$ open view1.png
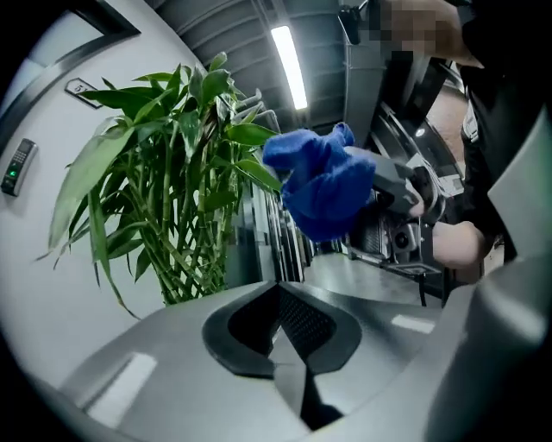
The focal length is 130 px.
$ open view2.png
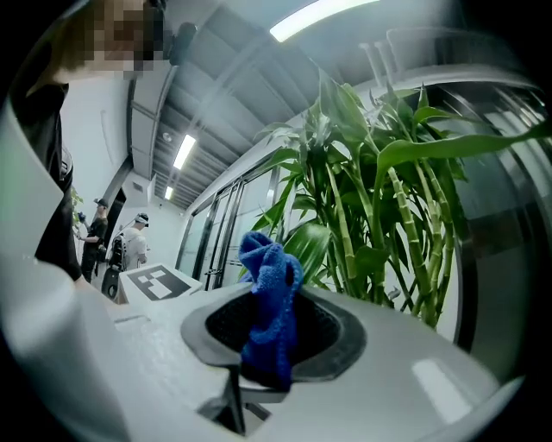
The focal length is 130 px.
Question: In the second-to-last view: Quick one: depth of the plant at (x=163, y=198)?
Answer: approx. 23.6 centimetres

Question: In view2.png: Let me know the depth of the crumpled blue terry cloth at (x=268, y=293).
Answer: approx. 8.0 centimetres

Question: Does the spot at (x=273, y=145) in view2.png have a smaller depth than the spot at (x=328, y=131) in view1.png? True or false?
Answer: true

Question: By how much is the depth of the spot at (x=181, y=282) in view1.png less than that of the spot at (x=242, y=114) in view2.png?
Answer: 145.7 centimetres

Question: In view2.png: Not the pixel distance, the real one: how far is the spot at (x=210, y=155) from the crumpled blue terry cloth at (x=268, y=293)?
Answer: approx. 316.0 centimetres

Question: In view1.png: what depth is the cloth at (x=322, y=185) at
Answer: approx. 8.9 centimetres

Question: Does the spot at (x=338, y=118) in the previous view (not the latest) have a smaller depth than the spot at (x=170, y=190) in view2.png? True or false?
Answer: true

